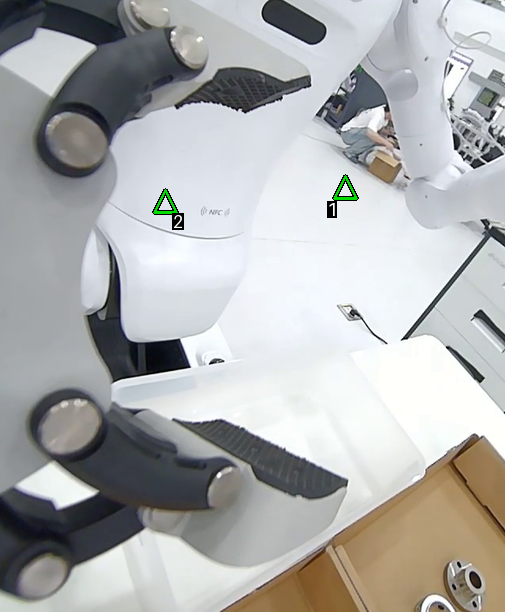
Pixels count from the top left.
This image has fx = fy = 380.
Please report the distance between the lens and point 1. ~370 centimeters
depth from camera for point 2 ~46 centimeters
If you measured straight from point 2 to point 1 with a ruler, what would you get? ~358 centimeters
